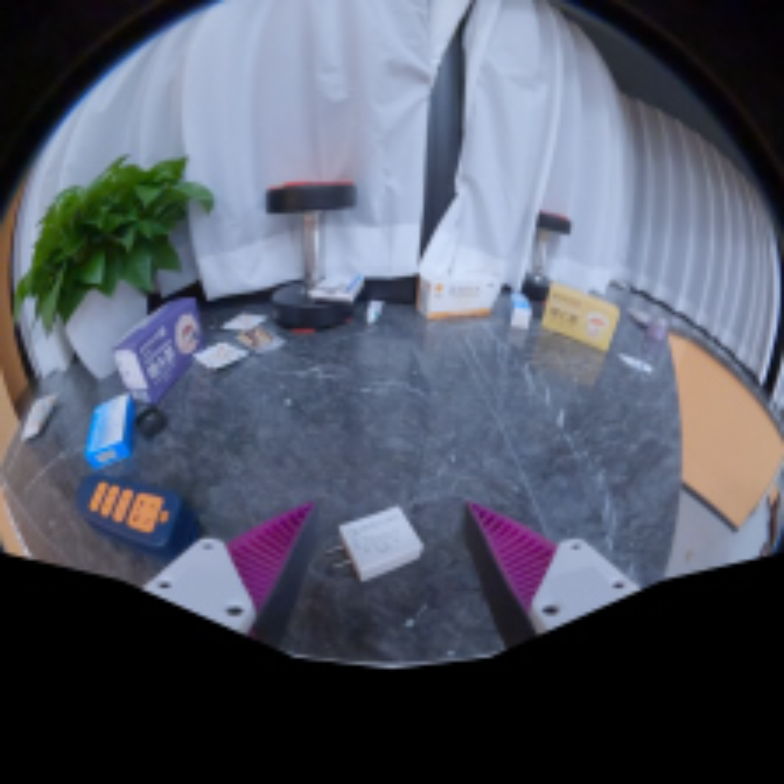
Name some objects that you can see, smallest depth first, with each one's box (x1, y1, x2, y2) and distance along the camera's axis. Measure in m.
white power adapter: [340, 508, 424, 581]; 0.206 m
purple box: [116, 298, 203, 402]; 0.348 m
white packet: [192, 343, 248, 371]; 0.451 m
black round stool: [266, 182, 357, 329]; 0.514 m
white packet: [224, 315, 266, 332]; 0.552 m
yellow box: [542, 284, 620, 350]; 0.576 m
white orange box: [416, 273, 500, 318]; 0.601 m
small white blue box: [511, 294, 532, 329]; 0.613 m
black round stool: [522, 210, 570, 318]; 0.785 m

